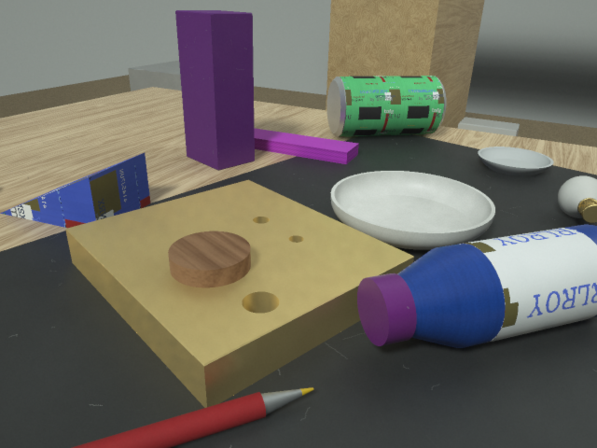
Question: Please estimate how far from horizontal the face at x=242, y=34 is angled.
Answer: 90°.

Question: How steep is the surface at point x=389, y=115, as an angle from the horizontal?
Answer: 85°.

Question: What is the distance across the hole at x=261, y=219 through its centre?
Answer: 0.010 metres.

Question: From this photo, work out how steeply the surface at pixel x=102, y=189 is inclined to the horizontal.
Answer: 90°.

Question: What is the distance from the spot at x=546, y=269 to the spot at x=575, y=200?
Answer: 0.166 metres.

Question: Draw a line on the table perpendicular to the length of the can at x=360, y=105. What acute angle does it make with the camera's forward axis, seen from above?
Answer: 11°.

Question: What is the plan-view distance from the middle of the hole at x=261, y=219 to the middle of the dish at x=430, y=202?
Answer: 0.110 metres.

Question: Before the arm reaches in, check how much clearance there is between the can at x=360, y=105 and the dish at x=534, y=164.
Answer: 0.071 metres.

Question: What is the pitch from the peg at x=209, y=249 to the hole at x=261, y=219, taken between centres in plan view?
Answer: 0.060 metres.

